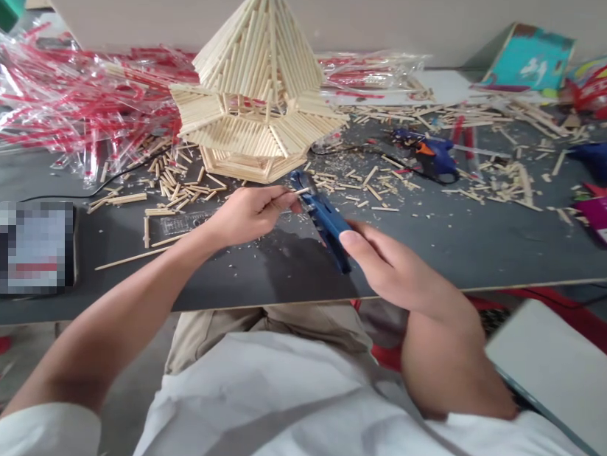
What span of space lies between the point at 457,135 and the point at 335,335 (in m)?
0.524

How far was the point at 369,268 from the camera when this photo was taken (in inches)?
9.12

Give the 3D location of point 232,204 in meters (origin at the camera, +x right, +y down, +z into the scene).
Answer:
(-0.079, -0.035, 0.241)

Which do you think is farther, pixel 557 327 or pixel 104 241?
pixel 557 327

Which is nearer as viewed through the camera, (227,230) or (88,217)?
(227,230)

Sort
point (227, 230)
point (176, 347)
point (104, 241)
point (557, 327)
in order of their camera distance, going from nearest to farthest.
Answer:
point (227, 230), point (104, 241), point (176, 347), point (557, 327)

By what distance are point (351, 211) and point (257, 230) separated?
0.635 ft

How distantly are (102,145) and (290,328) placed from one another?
504mm

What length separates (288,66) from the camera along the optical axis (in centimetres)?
20.3

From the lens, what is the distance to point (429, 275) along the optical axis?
23.5 centimetres

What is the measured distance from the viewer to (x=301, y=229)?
355mm

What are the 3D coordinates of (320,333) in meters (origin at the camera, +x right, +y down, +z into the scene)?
(0.019, 0.215, 0.393)

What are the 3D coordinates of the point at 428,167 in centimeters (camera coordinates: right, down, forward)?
(21.1, -14.5, 46.0)

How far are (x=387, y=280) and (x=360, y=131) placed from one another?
1.262ft

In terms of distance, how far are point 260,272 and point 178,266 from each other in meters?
0.115

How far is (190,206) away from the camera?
1.053 ft

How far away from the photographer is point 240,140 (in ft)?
0.842

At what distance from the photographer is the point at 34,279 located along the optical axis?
234mm

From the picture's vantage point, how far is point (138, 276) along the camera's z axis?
22.2cm

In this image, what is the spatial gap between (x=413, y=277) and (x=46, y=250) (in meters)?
0.414

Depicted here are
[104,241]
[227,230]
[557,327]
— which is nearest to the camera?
[227,230]

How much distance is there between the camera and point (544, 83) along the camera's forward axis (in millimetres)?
591

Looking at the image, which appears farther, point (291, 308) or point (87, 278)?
point (291, 308)
